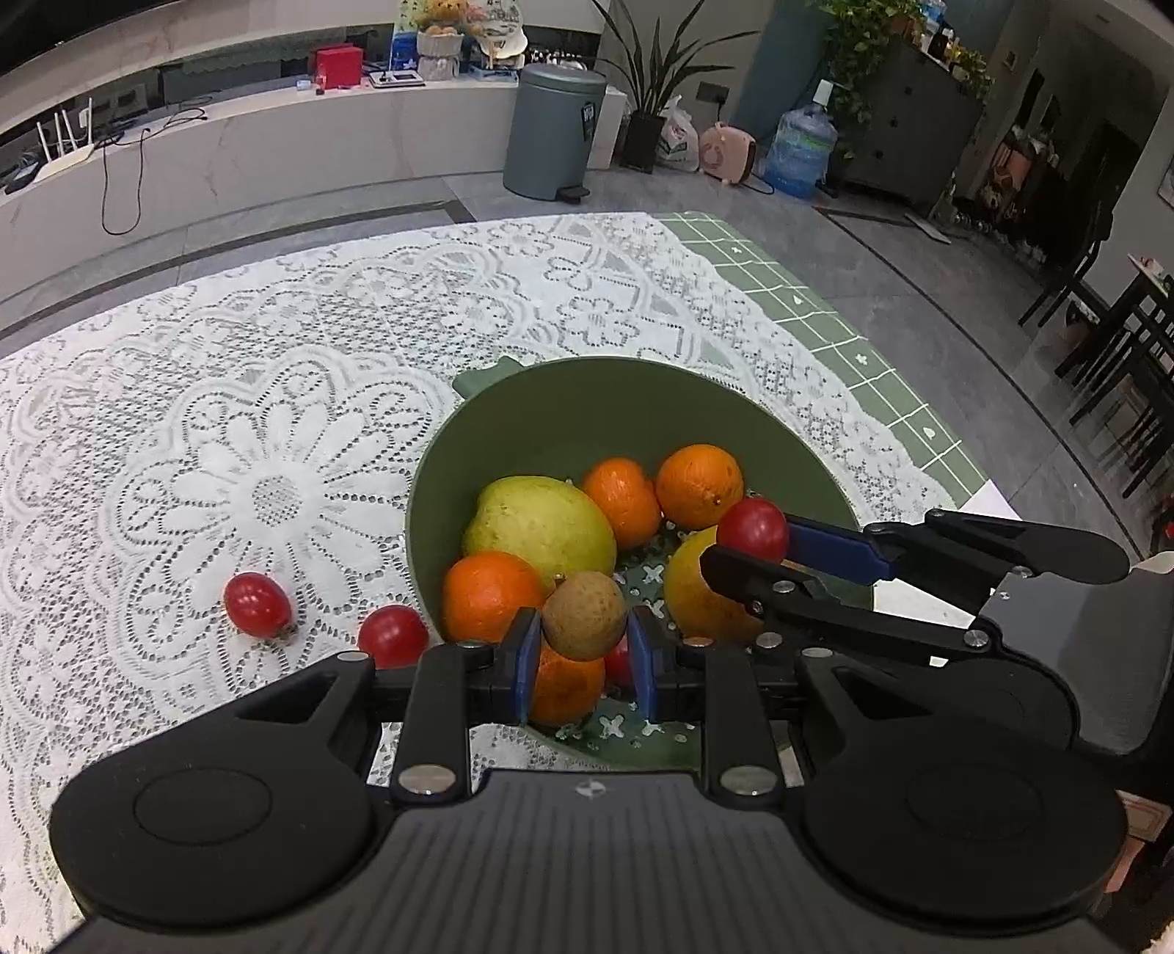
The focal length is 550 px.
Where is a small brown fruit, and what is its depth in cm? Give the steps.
Pixel: (585, 614)
Edge pixels: (552, 647), (618, 587)
Size in pixels = √((618 − 552)² + (647 − 587)²) = 89 px
Physical size ≈ 2.5 cm
Distance = focal length × physical size ÷ size in pixels = 550 × 2.5 ÷ 89 = 15.4 cm
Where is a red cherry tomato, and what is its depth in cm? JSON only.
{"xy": [258, 610], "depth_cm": 21.1}
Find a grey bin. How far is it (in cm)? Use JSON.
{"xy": [556, 111], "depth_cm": 124.4}
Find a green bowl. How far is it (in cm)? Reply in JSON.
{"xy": [552, 419], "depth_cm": 26.6}
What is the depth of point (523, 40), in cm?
132.0
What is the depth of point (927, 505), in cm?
38.2
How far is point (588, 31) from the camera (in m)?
1.445
